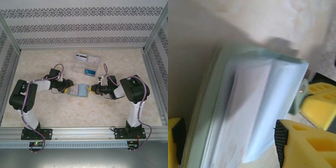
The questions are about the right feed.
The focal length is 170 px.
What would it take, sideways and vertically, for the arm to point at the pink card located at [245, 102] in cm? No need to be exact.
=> Right by 1 centimeter, up by 0 centimeters
